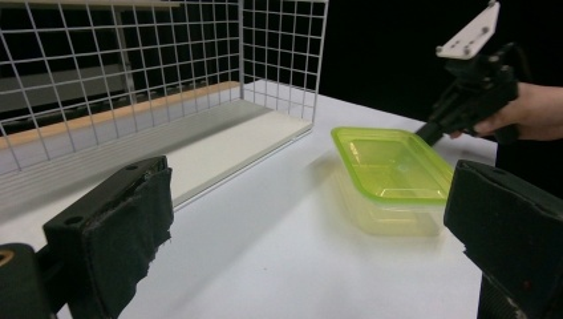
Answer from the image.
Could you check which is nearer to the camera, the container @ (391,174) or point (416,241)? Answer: point (416,241)
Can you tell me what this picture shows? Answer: A clear plastic container with a yellow-green lid sits on a white table beside a white wire rack, while a hand on the right holds a black gripper device near it.
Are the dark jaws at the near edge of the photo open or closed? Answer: Open
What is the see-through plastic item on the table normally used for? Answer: Storing food
